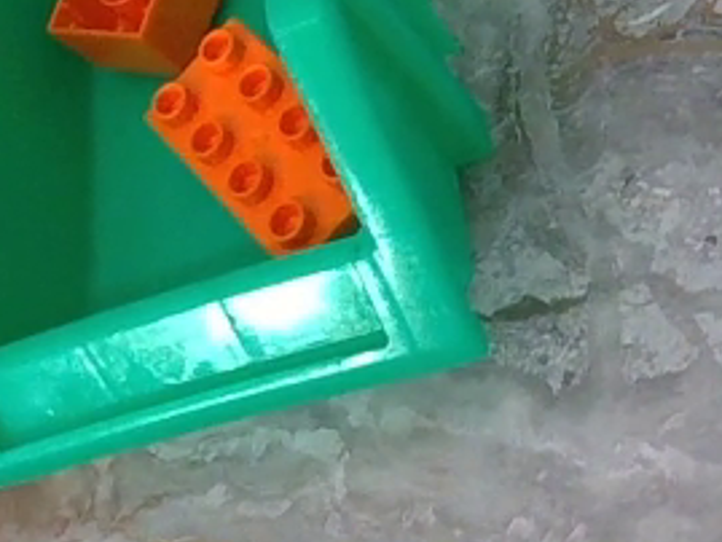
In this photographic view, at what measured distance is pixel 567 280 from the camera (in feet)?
0.694

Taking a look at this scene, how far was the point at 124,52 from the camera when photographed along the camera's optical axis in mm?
272

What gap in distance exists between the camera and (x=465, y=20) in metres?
0.247

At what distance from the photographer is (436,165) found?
0.204 metres

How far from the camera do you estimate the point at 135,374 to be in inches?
8.17

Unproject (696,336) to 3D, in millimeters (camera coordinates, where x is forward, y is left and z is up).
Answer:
(194, -64, -12)

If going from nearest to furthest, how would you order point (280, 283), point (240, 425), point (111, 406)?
point (280, 283), point (111, 406), point (240, 425)

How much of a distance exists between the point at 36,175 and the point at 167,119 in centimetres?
4.1

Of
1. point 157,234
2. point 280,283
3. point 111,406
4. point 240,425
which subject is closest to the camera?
point 280,283

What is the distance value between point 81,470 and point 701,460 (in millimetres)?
150

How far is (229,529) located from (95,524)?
3.9 cm

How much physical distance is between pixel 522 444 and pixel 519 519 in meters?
0.015

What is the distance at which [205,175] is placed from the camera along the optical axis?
0.239 metres

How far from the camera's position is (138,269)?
267 mm

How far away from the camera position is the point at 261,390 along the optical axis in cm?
20.0

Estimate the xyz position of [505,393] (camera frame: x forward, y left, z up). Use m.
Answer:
(0.210, -0.029, -0.025)

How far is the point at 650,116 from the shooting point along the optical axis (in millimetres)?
214

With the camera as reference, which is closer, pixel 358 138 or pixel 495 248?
pixel 358 138

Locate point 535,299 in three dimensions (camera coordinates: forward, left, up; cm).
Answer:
(21.4, -3.6, -0.6)

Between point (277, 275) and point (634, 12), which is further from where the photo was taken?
point (634, 12)

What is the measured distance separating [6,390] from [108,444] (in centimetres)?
2.2

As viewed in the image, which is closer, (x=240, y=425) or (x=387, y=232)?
(x=387, y=232)

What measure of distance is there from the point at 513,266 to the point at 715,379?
5.0cm
